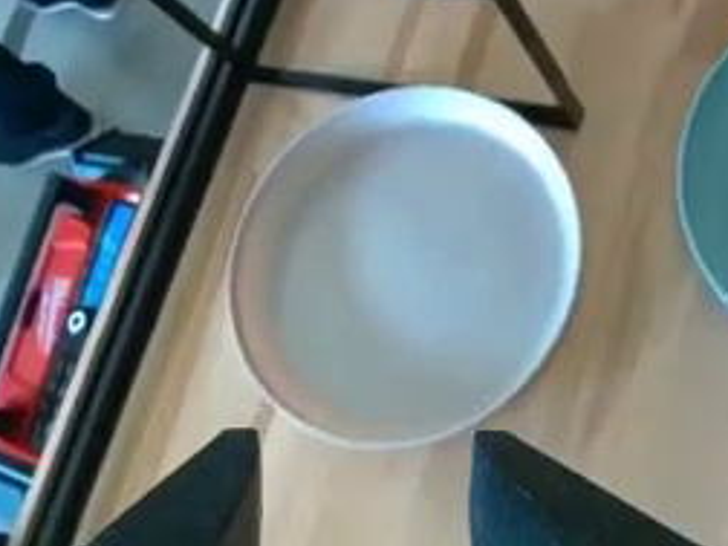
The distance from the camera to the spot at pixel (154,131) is 70.2 inches.
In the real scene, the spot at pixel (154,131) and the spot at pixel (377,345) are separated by 55.2 inches, point to point.
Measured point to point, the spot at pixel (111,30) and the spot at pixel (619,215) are 66.2 inches apart.
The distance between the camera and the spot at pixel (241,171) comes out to 21.7 inches.
